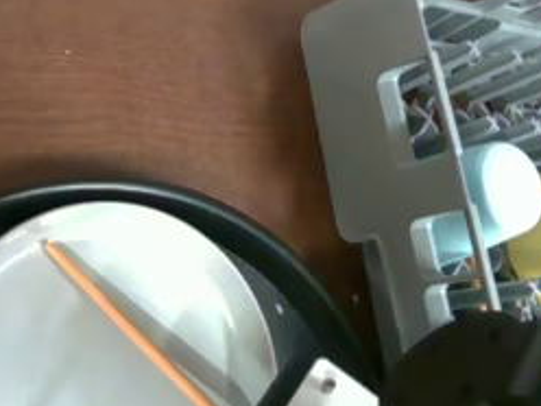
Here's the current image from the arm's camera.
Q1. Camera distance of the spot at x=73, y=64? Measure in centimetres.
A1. Somewhere near 39.2 cm.

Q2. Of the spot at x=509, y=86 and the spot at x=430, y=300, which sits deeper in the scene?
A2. That would be the spot at x=509, y=86.

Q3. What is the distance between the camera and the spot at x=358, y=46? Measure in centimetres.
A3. Somewhere near 46.8 cm.

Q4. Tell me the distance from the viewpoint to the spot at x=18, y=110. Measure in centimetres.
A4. I'd say 36.6 cm.

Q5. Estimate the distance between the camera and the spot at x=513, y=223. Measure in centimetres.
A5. Somewhere near 43.3 cm.

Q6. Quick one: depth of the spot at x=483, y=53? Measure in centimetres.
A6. 59.9 cm, roughly.

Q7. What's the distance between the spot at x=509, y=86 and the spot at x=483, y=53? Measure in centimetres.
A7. Somewhere around 4.0 cm.

